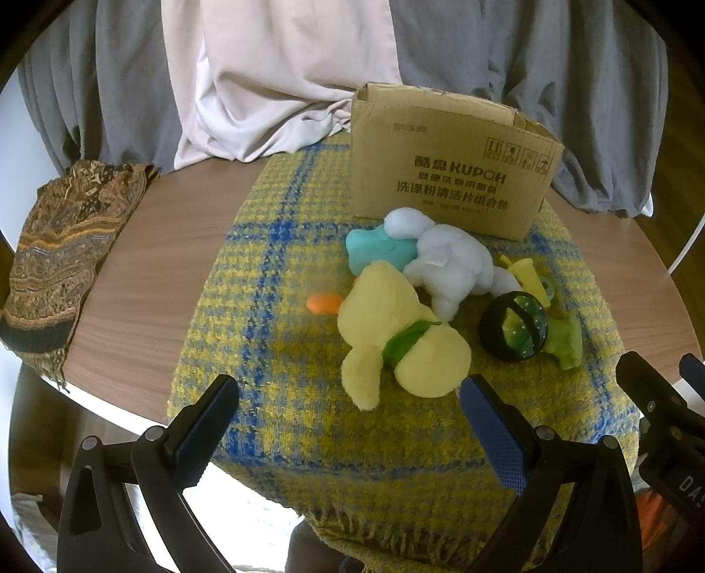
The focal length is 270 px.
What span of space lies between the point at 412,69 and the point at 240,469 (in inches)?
27.81

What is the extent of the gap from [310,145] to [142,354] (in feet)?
1.571

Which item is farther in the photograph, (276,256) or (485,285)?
(276,256)

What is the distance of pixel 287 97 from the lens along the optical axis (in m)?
0.419

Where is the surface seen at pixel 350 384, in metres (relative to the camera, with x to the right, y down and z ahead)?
(0.001, 0.059, 0.182)

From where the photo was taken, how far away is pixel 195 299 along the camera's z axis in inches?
10.82

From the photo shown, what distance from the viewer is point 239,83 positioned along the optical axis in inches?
13.51

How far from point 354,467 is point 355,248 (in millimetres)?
202

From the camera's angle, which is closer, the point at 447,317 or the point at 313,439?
the point at 313,439

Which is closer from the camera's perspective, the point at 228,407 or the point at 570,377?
the point at 228,407

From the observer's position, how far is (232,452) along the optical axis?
0.181 metres

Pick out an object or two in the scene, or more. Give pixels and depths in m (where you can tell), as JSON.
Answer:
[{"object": "white plush", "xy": [454, 265], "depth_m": 0.204}, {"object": "yellow-and-blue woven cloth", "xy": [273, 273], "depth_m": 0.285}, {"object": "teal plush", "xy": [379, 249], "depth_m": 0.265}, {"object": "open cardboard box", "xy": [450, 172], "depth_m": 0.251}, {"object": "patterned brown scarf", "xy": [62, 265]}, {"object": "yellow plush duck", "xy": [397, 344], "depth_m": 0.186}]

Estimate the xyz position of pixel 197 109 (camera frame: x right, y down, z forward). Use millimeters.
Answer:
(-276, -346, 348)

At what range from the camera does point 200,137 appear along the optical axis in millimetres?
443

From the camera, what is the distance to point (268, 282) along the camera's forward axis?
27.8 centimetres

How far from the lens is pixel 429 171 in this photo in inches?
10.07

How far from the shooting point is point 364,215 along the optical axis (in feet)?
1.059

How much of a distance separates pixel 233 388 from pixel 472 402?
98 millimetres
